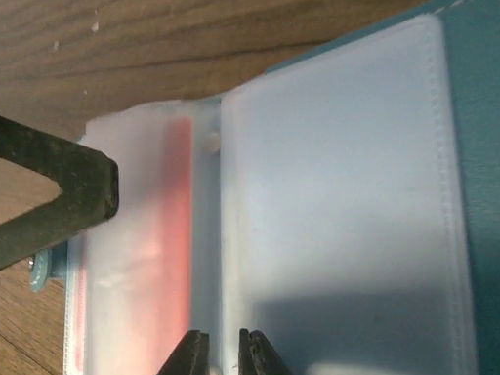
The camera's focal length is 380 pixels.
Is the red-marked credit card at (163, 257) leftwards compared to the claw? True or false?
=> true
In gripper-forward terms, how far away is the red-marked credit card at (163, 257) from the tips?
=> 2.5 centimetres forward.
